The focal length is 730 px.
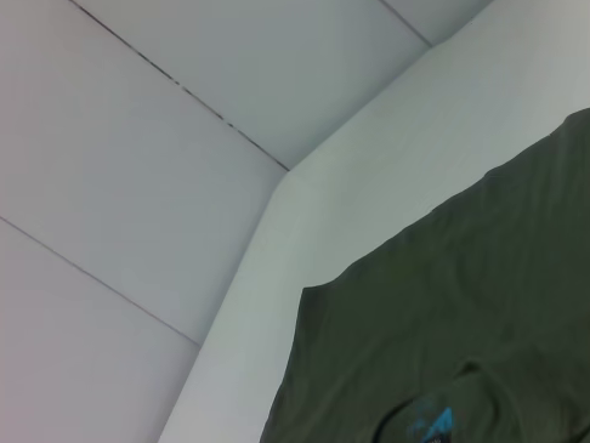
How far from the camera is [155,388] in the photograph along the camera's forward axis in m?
1.010

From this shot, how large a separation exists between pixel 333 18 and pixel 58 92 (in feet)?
1.372

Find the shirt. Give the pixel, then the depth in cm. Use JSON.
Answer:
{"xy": [535, 304], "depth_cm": 47.1}

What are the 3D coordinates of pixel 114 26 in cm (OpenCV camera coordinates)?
(-28.4, -30.8, 118.6)

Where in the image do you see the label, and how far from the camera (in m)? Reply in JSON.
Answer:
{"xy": [435, 438], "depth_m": 0.468}

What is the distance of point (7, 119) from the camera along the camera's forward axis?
1.054 metres

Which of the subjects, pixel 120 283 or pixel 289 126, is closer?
pixel 120 283

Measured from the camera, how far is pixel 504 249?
0.543 meters

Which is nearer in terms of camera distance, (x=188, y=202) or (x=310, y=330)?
(x=310, y=330)

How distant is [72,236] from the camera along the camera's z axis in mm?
1036

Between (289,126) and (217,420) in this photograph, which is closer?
(217,420)

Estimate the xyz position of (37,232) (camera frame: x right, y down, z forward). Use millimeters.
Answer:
(-347, 15, 1011)

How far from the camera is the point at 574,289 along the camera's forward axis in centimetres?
44.8

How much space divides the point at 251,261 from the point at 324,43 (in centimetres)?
34.4

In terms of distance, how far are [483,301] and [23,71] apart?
0.825m

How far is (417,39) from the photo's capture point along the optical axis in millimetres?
1046

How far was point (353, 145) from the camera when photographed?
1.063 m

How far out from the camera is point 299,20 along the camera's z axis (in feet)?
3.543

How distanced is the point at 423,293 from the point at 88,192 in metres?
0.629
